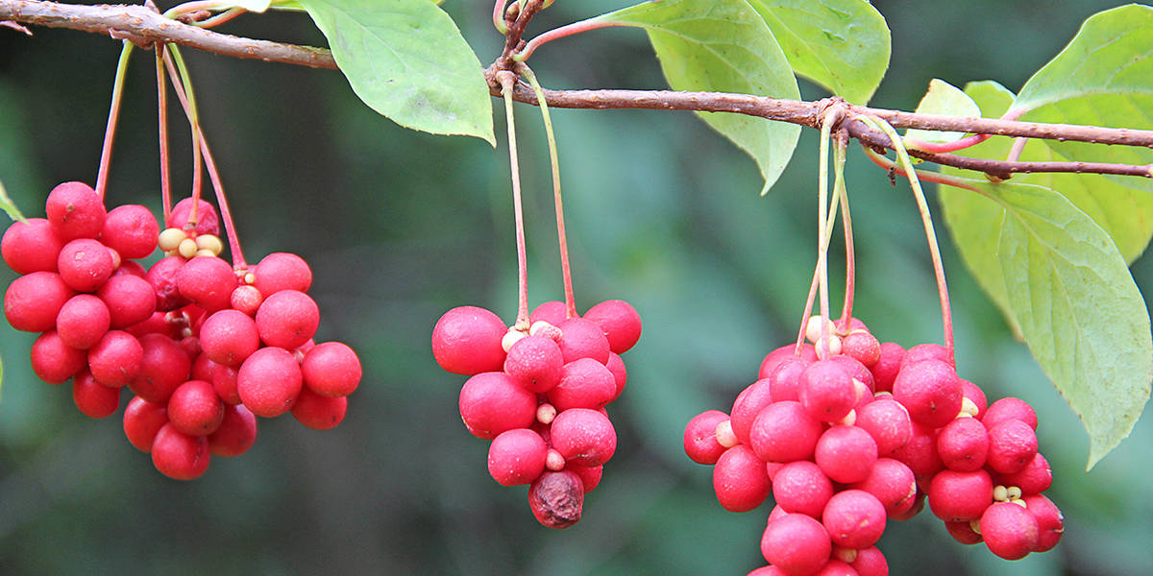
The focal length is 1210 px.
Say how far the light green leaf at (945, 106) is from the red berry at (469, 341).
9.1 centimeters
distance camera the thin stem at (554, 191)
18.2 centimeters
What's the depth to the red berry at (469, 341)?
15.9 centimeters
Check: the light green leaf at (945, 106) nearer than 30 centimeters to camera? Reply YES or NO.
YES
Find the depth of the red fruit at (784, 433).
14.7 centimeters
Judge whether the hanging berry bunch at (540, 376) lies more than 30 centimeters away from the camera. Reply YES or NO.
NO
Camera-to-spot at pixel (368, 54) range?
16.7 centimeters
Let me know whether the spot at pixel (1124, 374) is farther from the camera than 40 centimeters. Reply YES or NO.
NO
